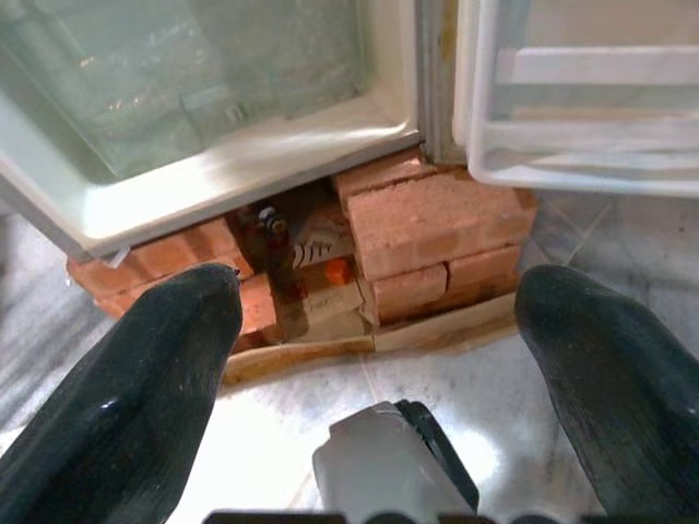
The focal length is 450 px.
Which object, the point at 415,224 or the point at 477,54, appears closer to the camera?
the point at 477,54

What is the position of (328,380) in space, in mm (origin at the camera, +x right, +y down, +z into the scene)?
(-34, 162, 614)

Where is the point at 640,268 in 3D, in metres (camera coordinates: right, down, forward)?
(0.424, 0.007, 0.652)

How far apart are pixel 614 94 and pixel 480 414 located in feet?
1.32

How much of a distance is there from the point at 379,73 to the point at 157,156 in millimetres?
286

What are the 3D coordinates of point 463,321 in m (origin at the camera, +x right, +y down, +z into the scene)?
(0.143, 0.076, 0.577)

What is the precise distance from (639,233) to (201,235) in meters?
0.65

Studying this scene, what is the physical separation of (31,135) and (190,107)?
0.16 metres

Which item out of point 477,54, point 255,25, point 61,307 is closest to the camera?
point 477,54

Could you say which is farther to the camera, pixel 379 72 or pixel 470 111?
pixel 379 72

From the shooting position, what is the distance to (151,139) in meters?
0.52

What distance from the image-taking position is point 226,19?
44.7 cm

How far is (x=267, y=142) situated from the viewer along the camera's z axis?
539 millimetres

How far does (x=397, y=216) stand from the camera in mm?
512

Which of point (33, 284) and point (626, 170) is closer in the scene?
point (626, 170)

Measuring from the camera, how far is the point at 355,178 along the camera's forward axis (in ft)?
1.80

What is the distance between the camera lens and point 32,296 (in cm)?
77.2

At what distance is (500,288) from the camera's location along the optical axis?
0.61 meters

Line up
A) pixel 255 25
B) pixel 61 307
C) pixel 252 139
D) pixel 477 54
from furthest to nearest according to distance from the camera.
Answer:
pixel 61 307, pixel 252 139, pixel 255 25, pixel 477 54

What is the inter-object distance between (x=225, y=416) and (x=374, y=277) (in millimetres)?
283

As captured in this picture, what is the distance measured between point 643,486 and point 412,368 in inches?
22.02

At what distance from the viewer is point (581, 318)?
0.07 meters

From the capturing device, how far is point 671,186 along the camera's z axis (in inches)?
14.39
